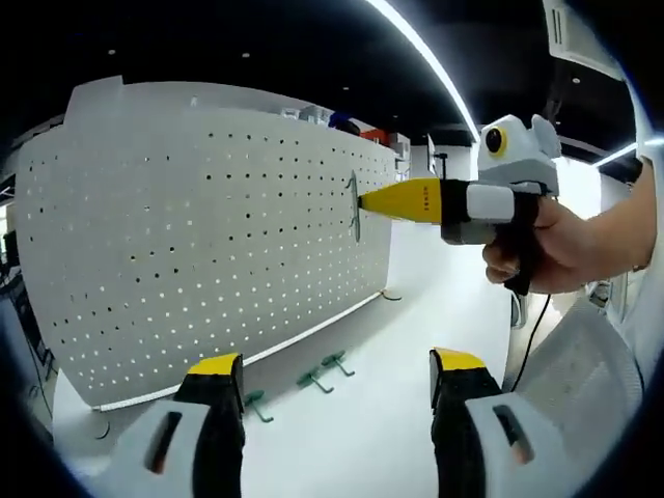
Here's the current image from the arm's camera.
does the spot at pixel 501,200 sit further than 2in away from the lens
Yes.

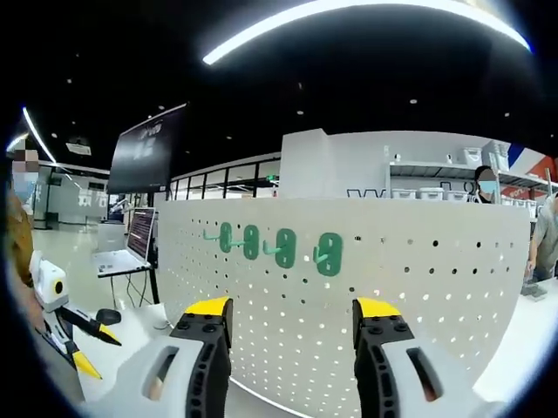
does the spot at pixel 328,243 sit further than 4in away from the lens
Yes.

